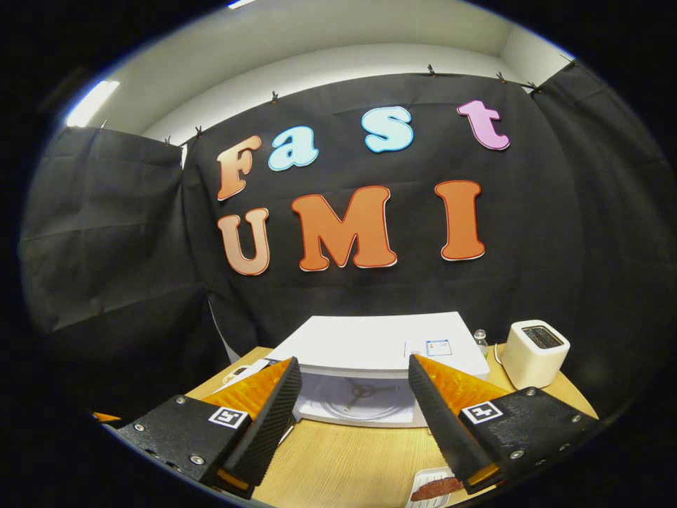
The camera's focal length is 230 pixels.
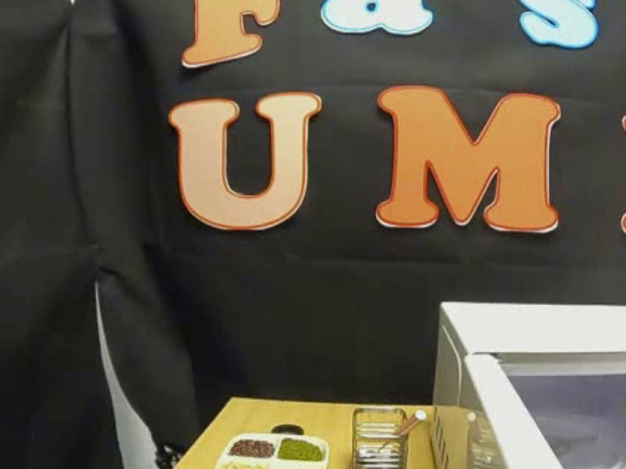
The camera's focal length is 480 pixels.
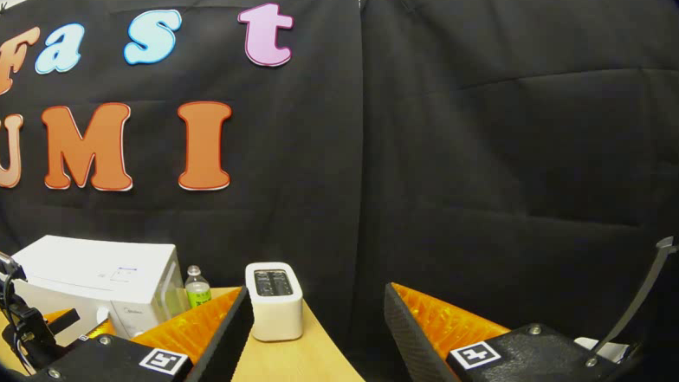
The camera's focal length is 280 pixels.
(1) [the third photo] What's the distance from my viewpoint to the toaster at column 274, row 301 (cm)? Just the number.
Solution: 54.6
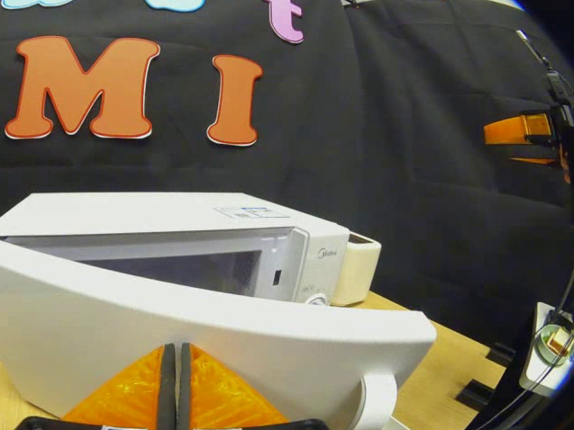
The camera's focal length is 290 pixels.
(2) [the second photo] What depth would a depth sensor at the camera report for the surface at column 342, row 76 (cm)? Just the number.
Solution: 91.4
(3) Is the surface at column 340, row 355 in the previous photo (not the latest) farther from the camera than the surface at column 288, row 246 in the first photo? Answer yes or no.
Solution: No
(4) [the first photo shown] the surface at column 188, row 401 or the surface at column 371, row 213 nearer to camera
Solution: surface at column 188, row 401
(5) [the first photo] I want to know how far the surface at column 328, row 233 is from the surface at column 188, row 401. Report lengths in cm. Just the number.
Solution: 74.3
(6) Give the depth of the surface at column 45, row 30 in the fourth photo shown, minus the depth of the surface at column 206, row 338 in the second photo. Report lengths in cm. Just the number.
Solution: -67.3
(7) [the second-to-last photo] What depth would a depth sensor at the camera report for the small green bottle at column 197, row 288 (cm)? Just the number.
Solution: 54.9
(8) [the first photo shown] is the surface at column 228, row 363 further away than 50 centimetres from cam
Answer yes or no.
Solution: Yes
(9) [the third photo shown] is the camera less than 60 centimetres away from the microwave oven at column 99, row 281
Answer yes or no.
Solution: Yes
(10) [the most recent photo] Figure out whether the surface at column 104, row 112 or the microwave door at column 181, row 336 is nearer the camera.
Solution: microwave door at column 181, row 336
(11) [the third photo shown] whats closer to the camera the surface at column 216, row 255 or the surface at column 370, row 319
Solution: surface at column 216, row 255
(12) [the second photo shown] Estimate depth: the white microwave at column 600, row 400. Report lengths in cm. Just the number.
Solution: 58.3
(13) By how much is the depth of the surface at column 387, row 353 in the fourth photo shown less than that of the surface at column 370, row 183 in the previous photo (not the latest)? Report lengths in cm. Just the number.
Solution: 89.4
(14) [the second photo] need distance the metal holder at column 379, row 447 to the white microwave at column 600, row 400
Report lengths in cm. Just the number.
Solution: 35.5
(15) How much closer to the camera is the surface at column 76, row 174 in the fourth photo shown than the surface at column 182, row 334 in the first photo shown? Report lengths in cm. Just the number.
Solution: 34.8
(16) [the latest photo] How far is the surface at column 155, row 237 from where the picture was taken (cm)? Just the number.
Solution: 24.8
